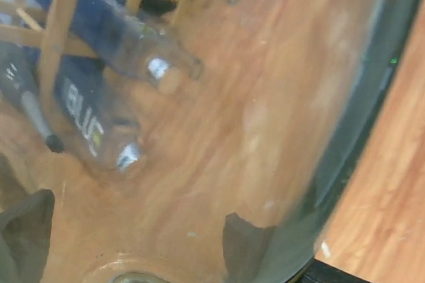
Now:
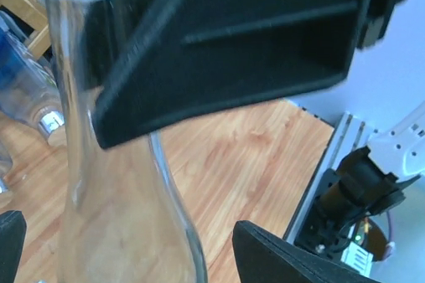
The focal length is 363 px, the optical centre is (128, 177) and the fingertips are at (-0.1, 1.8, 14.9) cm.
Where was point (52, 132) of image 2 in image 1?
[160, 79]
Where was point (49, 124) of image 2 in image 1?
[155, 72]
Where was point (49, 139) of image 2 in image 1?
[160, 87]
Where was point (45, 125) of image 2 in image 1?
[152, 74]
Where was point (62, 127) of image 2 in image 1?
[169, 70]
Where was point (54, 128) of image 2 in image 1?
[161, 74]
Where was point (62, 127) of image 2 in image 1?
[169, 70]
